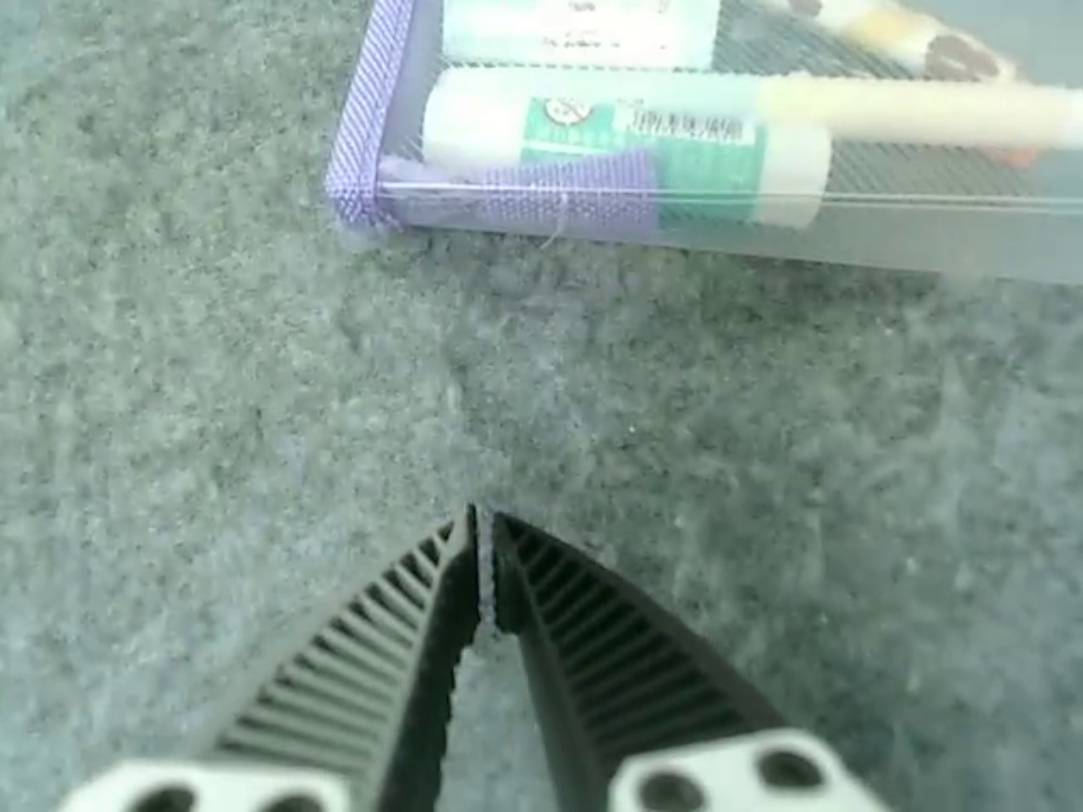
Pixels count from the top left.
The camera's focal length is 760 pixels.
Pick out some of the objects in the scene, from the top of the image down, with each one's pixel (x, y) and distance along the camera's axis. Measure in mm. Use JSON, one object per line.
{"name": "white tube", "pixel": [670, 34], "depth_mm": 166}
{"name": "white tube", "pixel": [984, 115], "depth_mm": 156}
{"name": "clear purple pencil case", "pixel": [946, 136], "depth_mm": 158}

